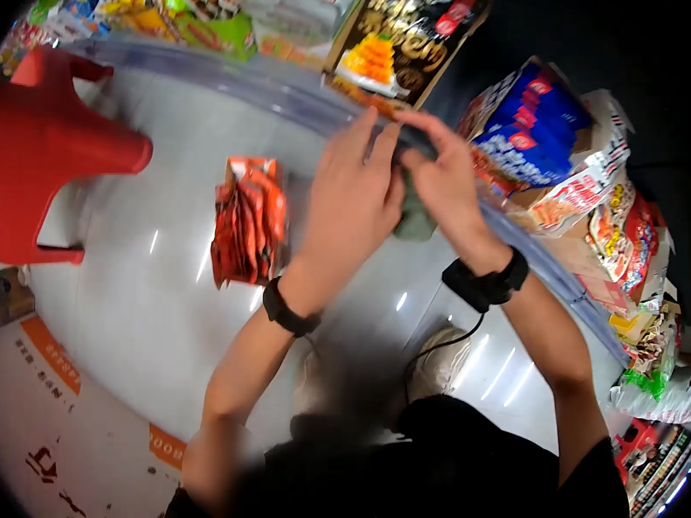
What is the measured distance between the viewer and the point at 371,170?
217mm

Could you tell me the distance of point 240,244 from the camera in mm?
339

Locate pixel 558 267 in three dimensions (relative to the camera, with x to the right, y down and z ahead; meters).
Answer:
(0.403, 0.015, 0.384)

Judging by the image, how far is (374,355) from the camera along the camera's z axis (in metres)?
0.533

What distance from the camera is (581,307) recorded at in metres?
0.435

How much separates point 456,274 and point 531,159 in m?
0.160

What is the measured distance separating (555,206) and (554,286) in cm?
26.3

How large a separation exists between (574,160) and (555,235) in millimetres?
123

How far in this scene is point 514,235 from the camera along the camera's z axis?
0.372 meters

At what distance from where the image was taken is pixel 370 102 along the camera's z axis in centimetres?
26.9

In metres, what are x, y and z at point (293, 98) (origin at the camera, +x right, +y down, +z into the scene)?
(-0.074, -0.229, 0.325)

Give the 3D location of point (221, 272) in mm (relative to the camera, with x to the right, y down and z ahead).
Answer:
(-162, 17, 322)

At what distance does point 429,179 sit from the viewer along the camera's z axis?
0.218 meters

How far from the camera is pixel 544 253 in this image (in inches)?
14.63

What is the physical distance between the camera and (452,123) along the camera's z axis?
316 mm
